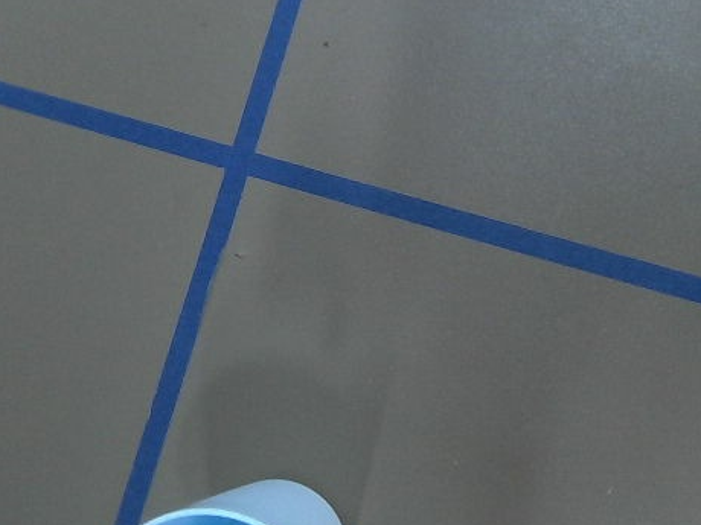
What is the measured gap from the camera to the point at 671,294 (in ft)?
0.88

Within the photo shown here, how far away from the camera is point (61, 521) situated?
0.30 metres

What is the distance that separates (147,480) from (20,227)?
121 millimetres

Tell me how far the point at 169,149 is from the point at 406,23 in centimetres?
11.2

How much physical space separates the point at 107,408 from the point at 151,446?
2.5cm

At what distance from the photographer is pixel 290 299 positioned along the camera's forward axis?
0.29m

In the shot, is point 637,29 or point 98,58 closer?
point 637,29

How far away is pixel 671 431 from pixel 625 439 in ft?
0.06

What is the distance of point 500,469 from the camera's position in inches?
10.75

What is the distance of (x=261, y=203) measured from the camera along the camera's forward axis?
0.29m

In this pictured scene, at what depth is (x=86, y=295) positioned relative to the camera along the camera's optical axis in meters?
0.30

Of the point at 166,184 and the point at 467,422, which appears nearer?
the point at 467,422

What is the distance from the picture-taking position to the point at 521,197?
0.28m

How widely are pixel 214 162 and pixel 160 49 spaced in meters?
0.06

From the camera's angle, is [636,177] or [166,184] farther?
[166,184]

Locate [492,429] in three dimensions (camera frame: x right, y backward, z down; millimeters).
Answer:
(56, -274, 66)

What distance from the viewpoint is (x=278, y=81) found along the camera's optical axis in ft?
0.97

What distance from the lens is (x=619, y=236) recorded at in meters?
0.27

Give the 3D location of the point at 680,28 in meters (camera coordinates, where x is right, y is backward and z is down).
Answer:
(0.130, -0.272, -0.093)

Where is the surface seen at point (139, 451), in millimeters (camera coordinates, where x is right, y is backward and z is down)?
(-88, -297, 79)

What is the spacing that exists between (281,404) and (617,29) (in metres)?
0.20
